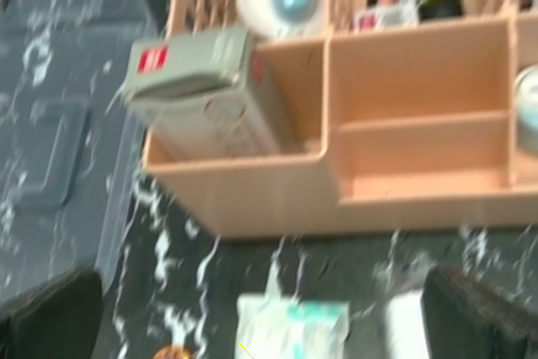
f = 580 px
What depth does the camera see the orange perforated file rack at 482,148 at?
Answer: ~282 millimeters.
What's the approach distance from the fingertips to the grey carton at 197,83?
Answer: ~107 millimeters.
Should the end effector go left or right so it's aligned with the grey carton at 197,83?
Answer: Left.
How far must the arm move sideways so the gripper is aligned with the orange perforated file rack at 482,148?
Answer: Right: 103 millimeters.
